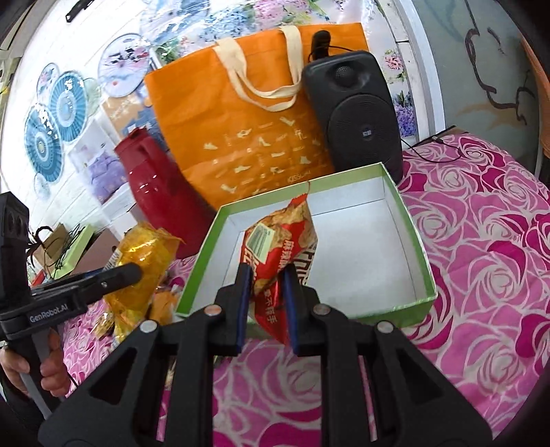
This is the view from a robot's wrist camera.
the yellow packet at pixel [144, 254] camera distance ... 16 cm.
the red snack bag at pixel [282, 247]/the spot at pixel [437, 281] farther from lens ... The spot at pixel [437, 281].
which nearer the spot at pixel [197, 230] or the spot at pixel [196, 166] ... The spot at pixel [196, 166].
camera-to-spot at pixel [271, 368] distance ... 19 cm.
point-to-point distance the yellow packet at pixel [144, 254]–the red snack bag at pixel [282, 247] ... 13 cm.
